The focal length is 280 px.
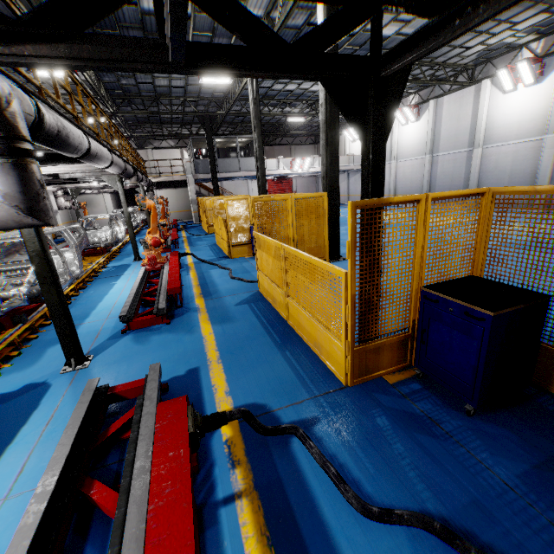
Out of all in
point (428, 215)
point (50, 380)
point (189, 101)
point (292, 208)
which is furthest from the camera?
point (189, 101)

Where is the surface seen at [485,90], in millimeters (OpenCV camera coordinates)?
(13199, -11827, 17562)

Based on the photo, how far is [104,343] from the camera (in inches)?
198

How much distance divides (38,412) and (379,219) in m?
4.76

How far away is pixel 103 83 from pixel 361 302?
68.9 ft

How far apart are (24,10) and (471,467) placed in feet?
56.0

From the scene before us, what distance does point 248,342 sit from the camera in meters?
4.68

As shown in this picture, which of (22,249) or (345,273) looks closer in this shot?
(345,273)

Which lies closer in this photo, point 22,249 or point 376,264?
point 376,264

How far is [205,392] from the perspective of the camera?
357 cm

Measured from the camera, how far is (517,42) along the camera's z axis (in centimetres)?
1548

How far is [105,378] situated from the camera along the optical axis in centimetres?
402

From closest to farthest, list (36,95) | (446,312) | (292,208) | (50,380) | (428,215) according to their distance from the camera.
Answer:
(446,312) < (428,215) < (50,380) < (36,95) < (292,208)

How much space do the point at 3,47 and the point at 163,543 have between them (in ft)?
10.9

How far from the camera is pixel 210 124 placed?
813 inches

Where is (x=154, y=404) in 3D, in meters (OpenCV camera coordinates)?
(-1.28, 1.33, 2.89)

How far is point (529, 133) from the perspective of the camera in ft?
52.5

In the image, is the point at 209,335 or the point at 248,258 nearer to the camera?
the point at 209,335

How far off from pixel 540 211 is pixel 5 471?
23.0 metres

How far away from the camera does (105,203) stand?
2555 cm

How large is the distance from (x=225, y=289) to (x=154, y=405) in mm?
4577

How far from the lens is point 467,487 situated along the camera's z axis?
2252mm

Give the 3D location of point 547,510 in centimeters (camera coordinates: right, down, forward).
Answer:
(201, 174, 206)
